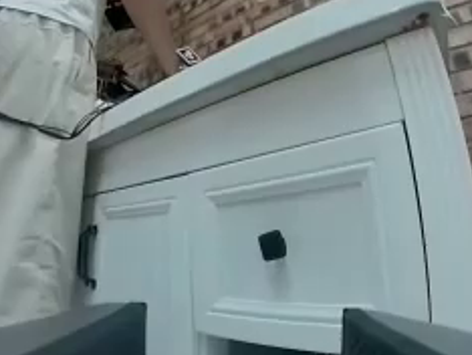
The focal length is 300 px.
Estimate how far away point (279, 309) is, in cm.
31.2
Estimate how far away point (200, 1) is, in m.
1.318
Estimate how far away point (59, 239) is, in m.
0.518
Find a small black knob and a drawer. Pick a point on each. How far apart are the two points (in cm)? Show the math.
Small black knob: pixel (271, 243), depth ≈ 31.9 cm
Drawer: pixel (333, 206), depth ≈ 30.1 cm
Gap across the image ≈ 7.5 cm
Depth gap = 31.9 - 30.1 = 1.8 cm
Total distance = √(gap across the image² + depth gap²) = √(7.5² + 1.8²) = 7.7 cm
